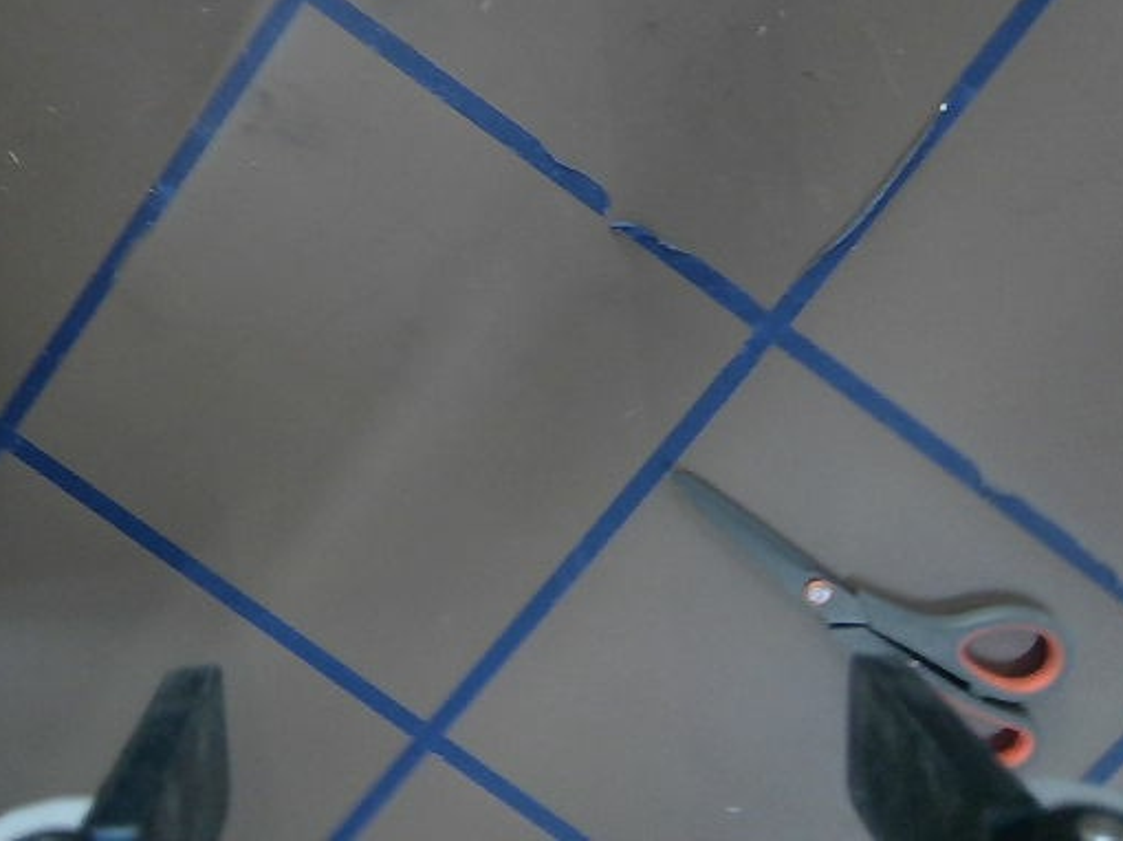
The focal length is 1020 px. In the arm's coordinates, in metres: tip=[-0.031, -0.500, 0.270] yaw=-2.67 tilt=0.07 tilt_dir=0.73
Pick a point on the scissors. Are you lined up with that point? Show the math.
Scissors: at (989, 654)
Going straight down, the gripper lands at: (529, 373)
Gap right in the image ≈ 0.194 m
Gap up in the image ≈ -0.125 m
Image right, in the arm's axes = (cos(yaw), sin(yaw)) = (cos(-2.67), sin(-2.67)) = (-0.891, -0.454)
Image up, in the arm's axes = (-sin(yaw), cos(yaw)) = (0.454, -0.891)
Move = gap right * image right + gap up * image up = 0.194 * (-0.891, -0.454) + (-0.125) * (0.454, -0.891) = (-0.230, 0.023) m
Target = tip + move = (-0.031, -0.500) + (-0.230, 0.023) = (-0.261, -0.477) m
Distance to move = sqrt((-0.230)^2 + 0.023^2) = 0.231 m
Lined up (within 0.02 m)? 0.231 >= 0.02, so no
